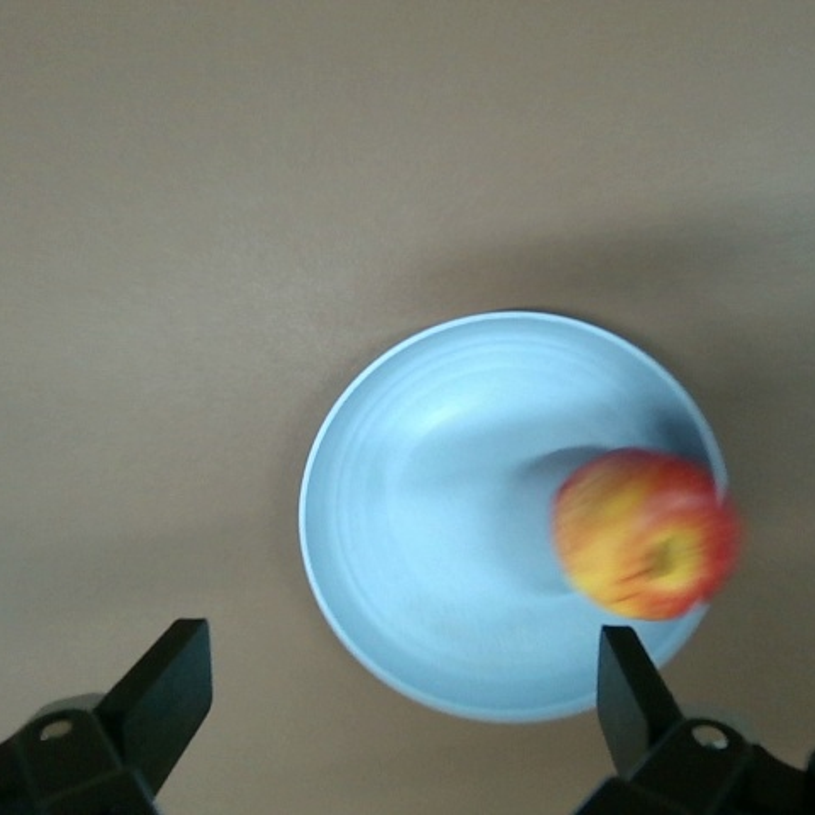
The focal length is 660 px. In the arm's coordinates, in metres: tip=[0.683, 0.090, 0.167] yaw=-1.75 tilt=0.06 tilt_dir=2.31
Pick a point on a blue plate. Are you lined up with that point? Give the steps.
Blue plate: at (444, 454)
Going straight down, the gripper lands at: (438, 495)
Error right in the picture ≈ 0.003 m
Error up in the picture ≈ 0.021 m
Picture right, in the arm's axes = (cos(yaw), sin(yaw)) = (cos(-1.75), sin(-1.75)) = (-0.178, -0.984)
Picture up, in the arm's axes = (-sin(yaw), cos(yaw)) = (0.984, -0.178)
Move = error right * picture right + error up * picture up = 0.003 * (-0.178, -0.984) + 0.021 * (0.984, -0.178) = (0.020, -0.007) m
New position = tip + move = (0.683, 0.090) + (0.020, -0.007) = (0.703, 0.083) m
Length of the move = sqrt(0.020^2 + (-0.007)^2) = 0.021 m
Lined up (within 0.02 m)? 0.021 >= 0.02, so no
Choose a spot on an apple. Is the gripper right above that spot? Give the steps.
Apple: at (642, 525)
Going straight down, the gripper lands at: (438, 495)
Error right in the picture ≈ 0.085 m
Error up in the picture ≈ 0.003 m
Picture right, in the arm's axes = (cos(yaw), sin(yaw)) = (cos(-1.75), sin(-1.75)) = (-0.178, -0.984)
Picture up, in the arm's axes = (-sin(yaw), cos(yaw)) = (0.984, -0.178)
Move = error right * picture right + error up * picture up = 0.085 * (-0.178, -0.984) + 0.003 * (0.984, -0.178) = (-0.012, -0.084) m
New position = tip + move = (0.683, 0.090) + (-0.012, -0.084) = (0.671, 0.006) m
Length of the move = sqrt((-0.012)^2 + (-0.084)^2) = 0.085 m
Lined up (within 0.02 m)? 0.085 >= 0.02, so no
